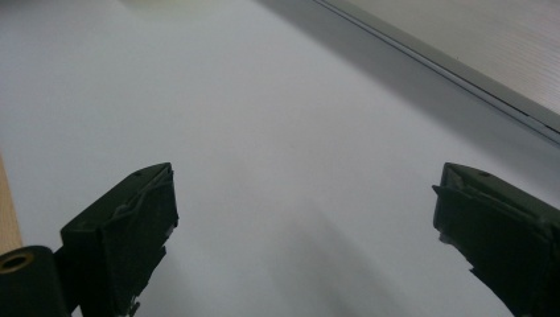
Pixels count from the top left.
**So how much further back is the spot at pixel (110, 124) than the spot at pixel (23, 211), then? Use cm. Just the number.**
3.3

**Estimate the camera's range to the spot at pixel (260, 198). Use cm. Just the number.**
15.8

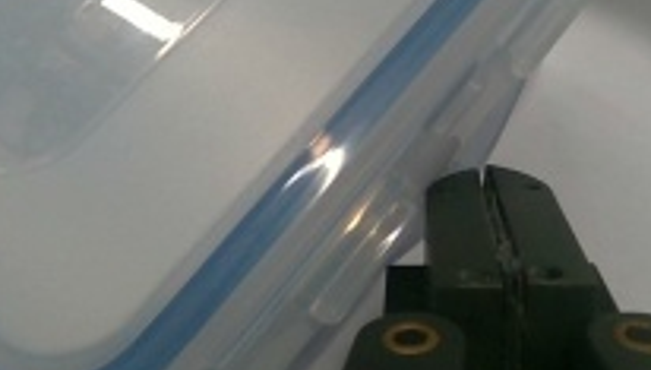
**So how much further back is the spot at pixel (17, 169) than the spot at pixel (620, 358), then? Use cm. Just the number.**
9.9

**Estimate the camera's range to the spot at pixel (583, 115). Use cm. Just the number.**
15.2

